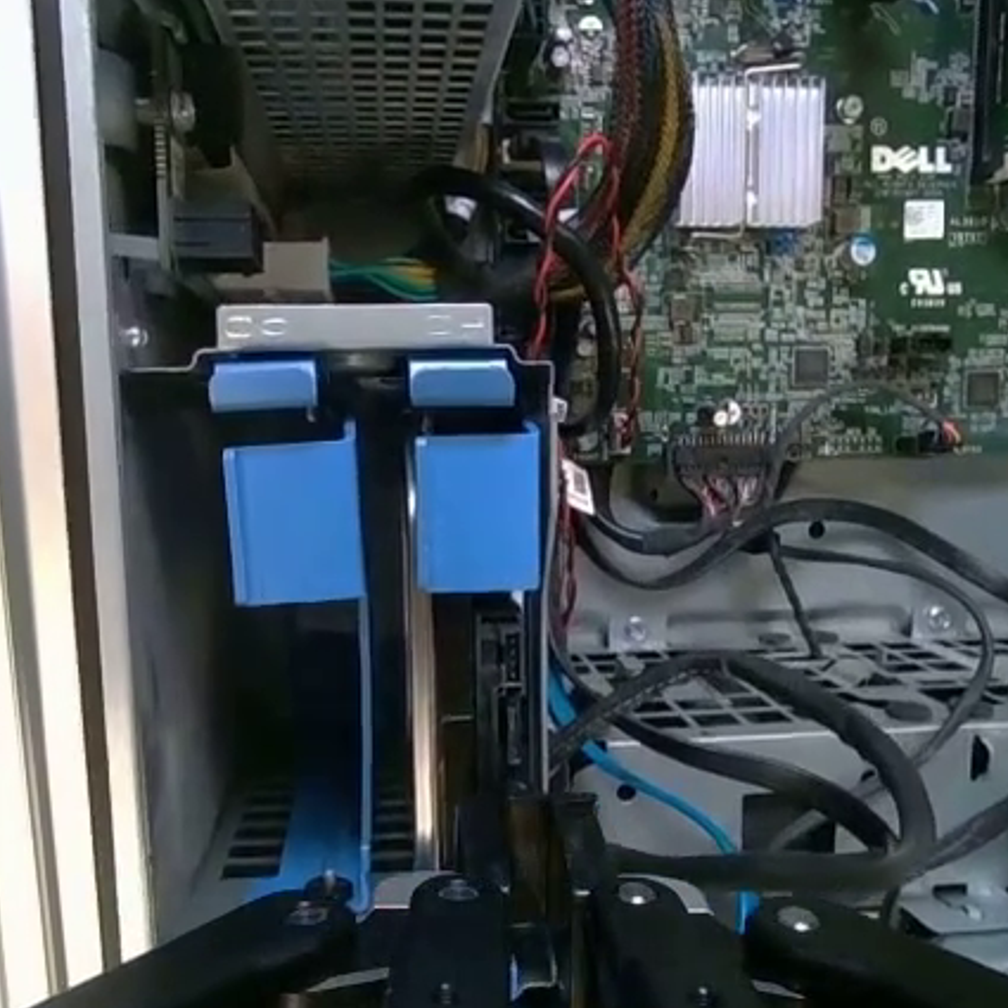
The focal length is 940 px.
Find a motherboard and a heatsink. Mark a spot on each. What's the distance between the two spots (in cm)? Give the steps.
Motherboard: at (876, 321), depth ≈ 29.6 cm
Heatsink: at (753, 150), depth ≈ 28.0 cm
Offset in the image plane ≈ 6.5 cm
Depth offset = 29.6 - 28.0 = 1.6 cm
Straight-line distance = √(offset in the image plane² + depth offset²) = √(6.5² + 1.6²) = 6.7 cm
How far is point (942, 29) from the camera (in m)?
0.285
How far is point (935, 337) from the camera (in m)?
0.292
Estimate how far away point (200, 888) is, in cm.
19.6
